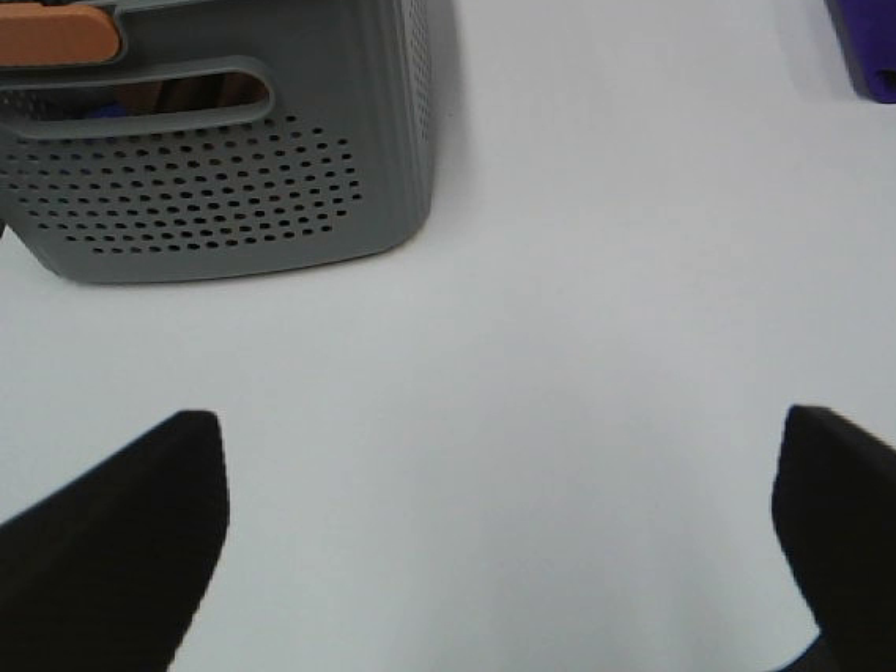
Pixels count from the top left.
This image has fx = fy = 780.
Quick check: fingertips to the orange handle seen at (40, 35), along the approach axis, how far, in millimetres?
approximately 208 millimetres
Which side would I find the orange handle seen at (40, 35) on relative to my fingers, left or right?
left
